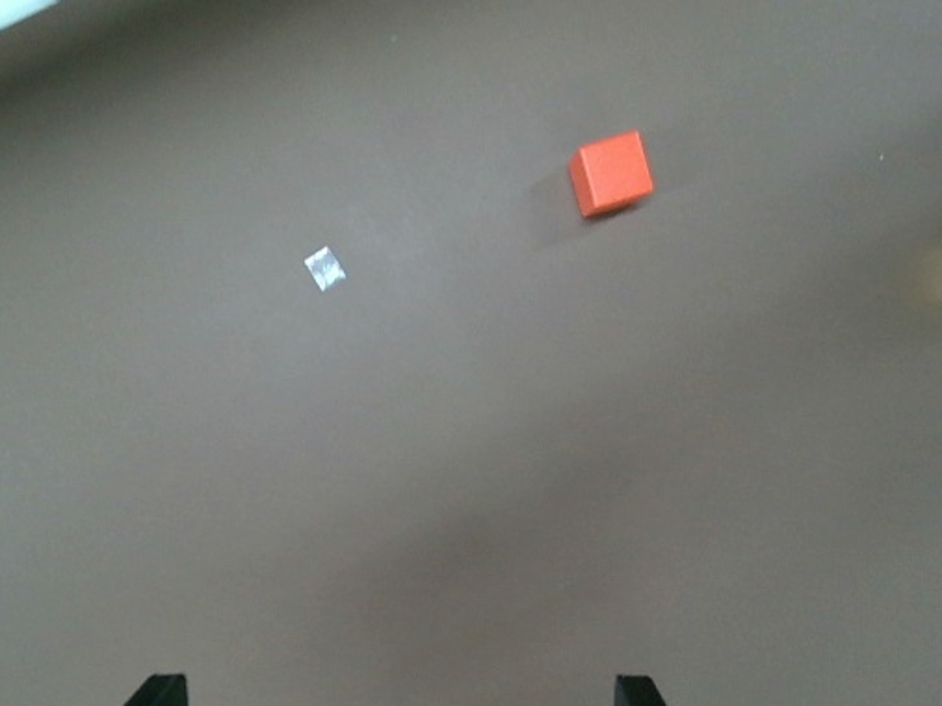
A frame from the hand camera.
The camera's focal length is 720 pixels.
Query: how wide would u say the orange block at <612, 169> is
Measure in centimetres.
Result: About 5.8 cm.
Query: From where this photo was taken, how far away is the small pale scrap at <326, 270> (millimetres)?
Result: About 611 mm.
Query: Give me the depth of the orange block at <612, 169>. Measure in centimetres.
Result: About 56.4 cm.
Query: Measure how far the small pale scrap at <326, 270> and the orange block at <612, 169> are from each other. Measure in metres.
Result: About 0.247 m.
